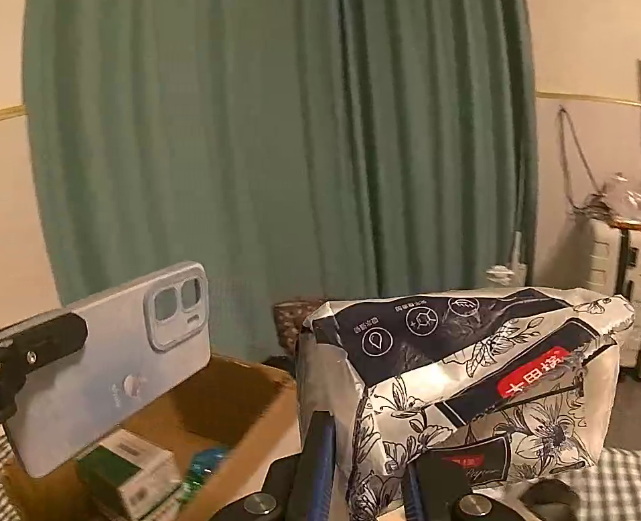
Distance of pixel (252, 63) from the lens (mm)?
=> Approximately 1389mm
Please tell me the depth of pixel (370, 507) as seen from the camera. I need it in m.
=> Approximately 0.099m
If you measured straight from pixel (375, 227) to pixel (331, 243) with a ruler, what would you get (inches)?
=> Approximately 10.5in
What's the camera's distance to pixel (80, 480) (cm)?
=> Approximately 35.1cm
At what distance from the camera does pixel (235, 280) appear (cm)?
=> Approximately 140.4cm
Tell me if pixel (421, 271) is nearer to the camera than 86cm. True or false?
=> False
